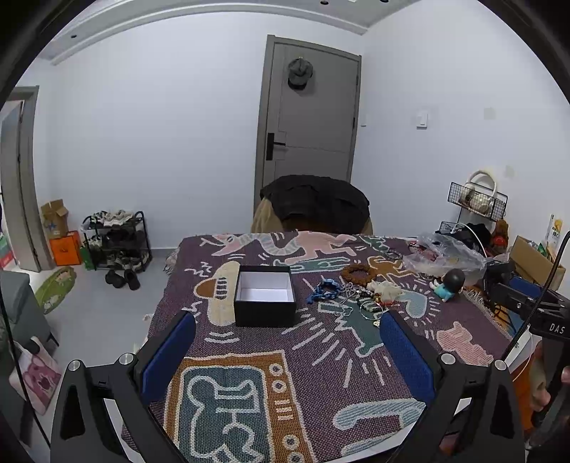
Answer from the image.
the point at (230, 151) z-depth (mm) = 1627
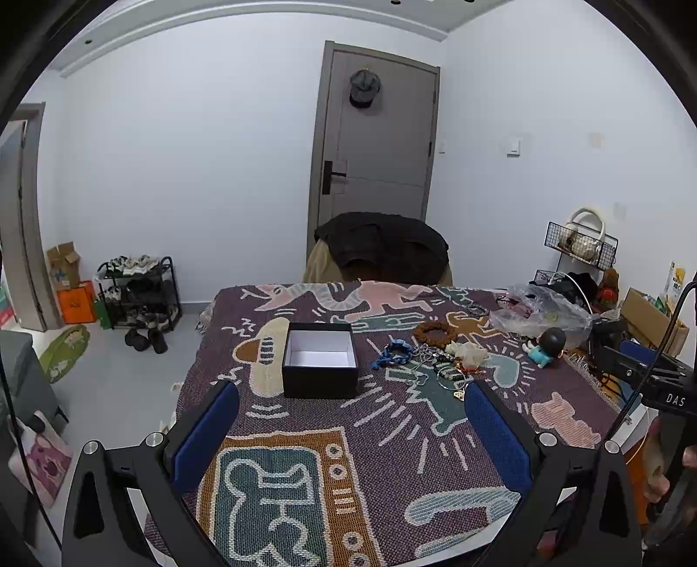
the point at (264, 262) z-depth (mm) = 1844
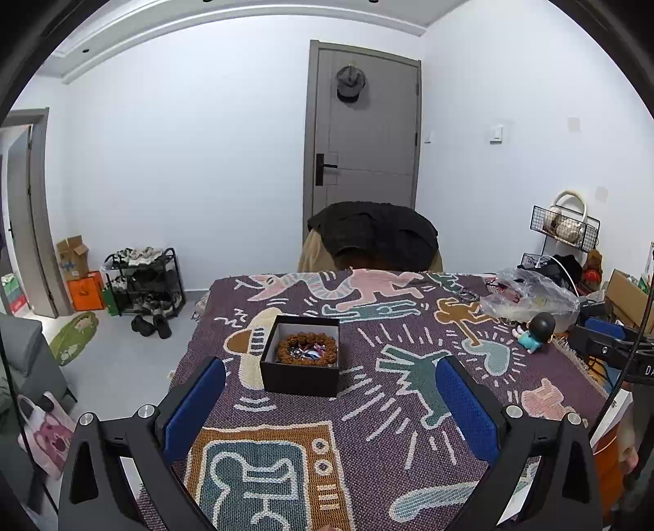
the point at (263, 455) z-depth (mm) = 235
